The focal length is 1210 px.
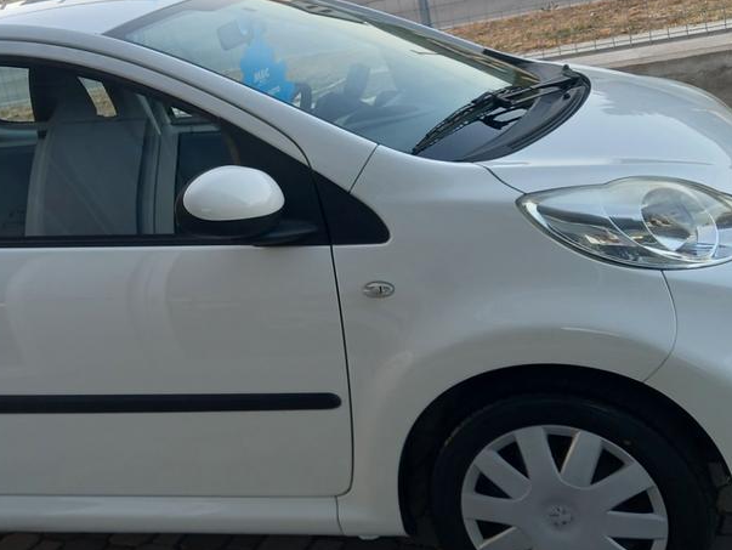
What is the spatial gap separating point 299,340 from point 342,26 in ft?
4.28

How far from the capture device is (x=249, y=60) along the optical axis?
10.9 ft

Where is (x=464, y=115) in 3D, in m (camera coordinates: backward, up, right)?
(-3.37, 0.44, 0.27)

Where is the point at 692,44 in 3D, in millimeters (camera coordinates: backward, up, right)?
(-7850, 1454, 2038)

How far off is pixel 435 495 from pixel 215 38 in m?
1.41

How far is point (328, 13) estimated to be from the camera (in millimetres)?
3973

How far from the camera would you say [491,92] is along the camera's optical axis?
3.62 meters

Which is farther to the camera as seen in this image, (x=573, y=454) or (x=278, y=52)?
(x=278, y=52)

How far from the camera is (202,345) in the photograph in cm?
306

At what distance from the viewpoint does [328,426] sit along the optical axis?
120 inches

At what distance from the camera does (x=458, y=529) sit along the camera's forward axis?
10.1ft

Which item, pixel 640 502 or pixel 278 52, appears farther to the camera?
pixel 278 52

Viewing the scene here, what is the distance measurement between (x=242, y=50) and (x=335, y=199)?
0.69 metres

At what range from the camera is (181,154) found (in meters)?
3.13

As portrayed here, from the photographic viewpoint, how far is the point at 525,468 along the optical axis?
9.72 ft

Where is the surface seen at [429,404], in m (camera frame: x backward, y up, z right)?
(-2.96, -0.31, 0.15)

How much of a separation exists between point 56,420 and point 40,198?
61 cm

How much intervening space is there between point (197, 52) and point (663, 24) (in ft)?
17.9

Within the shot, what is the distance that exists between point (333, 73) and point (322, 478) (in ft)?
3.73

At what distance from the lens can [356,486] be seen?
311 cm
